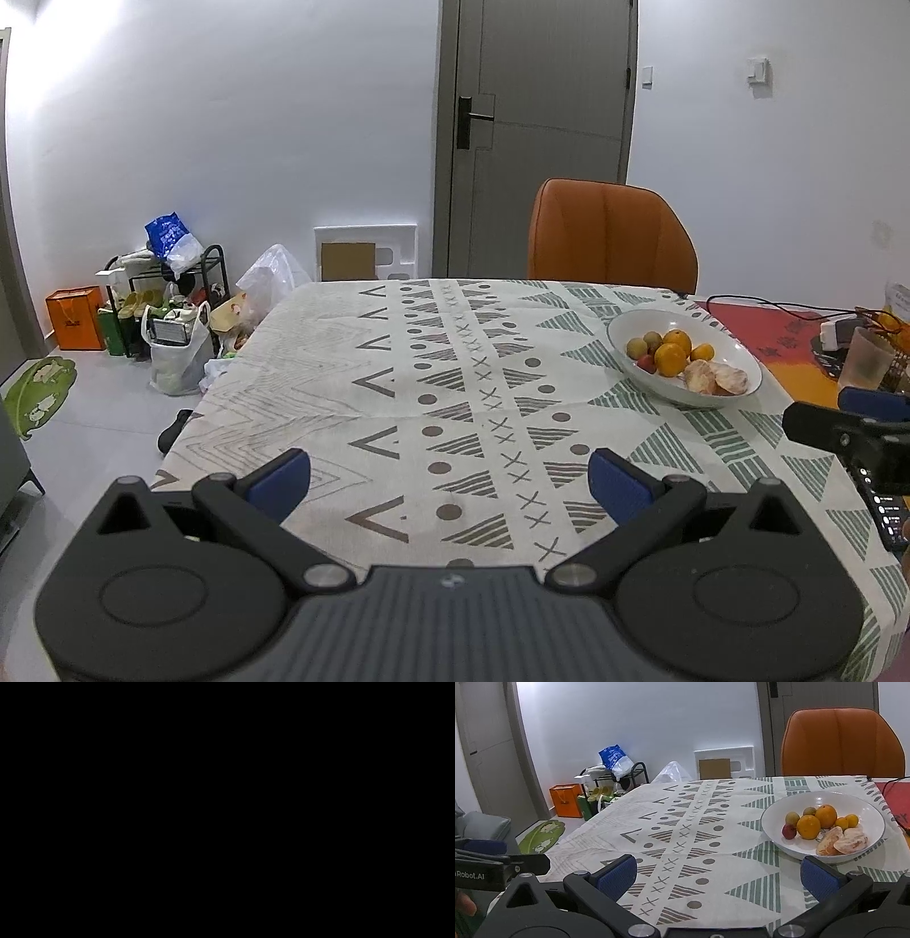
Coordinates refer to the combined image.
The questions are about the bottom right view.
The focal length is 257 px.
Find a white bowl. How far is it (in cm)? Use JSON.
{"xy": [871, 809], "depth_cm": 38.8}
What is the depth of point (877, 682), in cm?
143.2
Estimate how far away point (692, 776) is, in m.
2.030
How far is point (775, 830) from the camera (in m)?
0.414
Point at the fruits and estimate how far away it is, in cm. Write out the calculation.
Location: (813, 825)
Edges: (802, 838), (815, 816)
Size in pixels = √((815 - 802)² + (838 - 816)²) = 26 px
Physical size ≈ 3.9 cm
Distance from the camera = focal length × physical size / size in pixels = 257 × 3.9 / 26 = 38.5 cm
